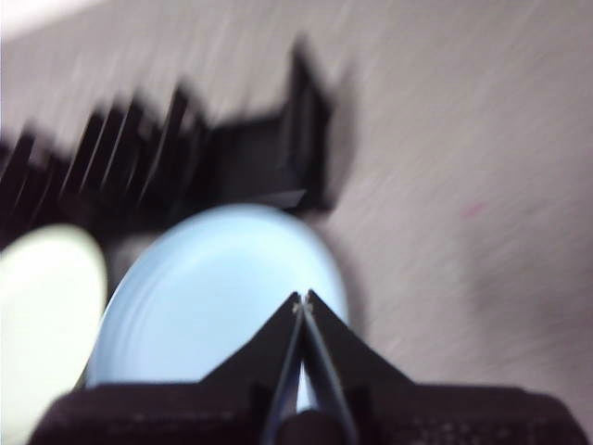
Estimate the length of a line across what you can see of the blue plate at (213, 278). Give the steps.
True size ≈ 19.2 cm
Edges: (98, 336), (324, 247)
Size in pixels = sqrt((324 - 98)^2 + (336 - 247)^2) = 243 px
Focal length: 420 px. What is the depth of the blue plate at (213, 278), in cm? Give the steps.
Depth = focal length * true size / size in pixels = 420 * 19.2 / 243 = 33.2 cm
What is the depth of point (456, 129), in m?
0.322
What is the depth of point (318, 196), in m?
0.308
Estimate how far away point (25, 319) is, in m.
0.406
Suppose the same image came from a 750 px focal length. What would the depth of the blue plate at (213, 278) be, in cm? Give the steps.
Depth = focal length * true size / size in pixels = 750 * 19.2 / 243 = 59.3 cm
